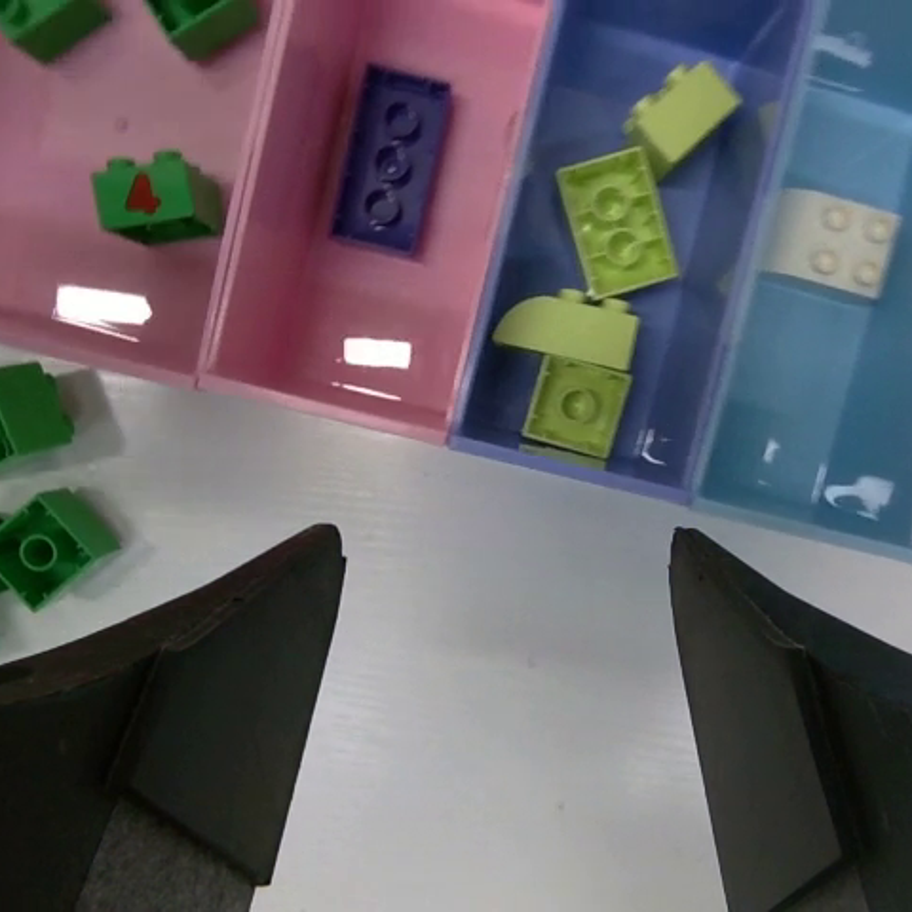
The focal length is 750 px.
Q: Longest visible extent of the purple brick seen at column 403, row 113?
[1] 61 mm [2] 6 mm [3] 29 mm [4] 14 mm
A: 1
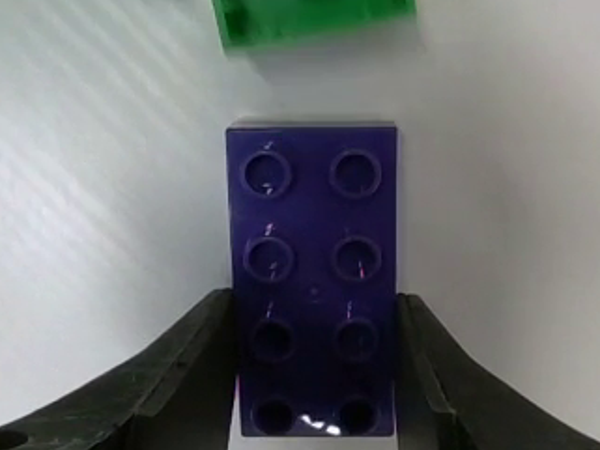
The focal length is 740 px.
Q: Longest visible extent of the dark purple-blue lego?
[1] 60 mm [2] 21 mm [3] 36 mm [4] 100 mm
A: 1
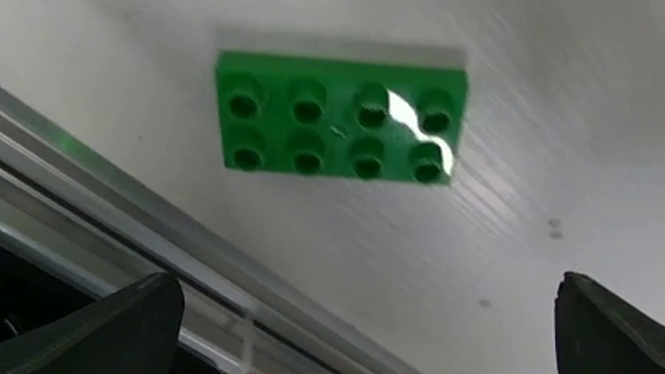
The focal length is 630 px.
Q: Longest visible extent of the green lego seen at column 309, row 116?
[1] 223 mm [2] 428 mm [3] 60 mm [4] 116 mm
A: 3
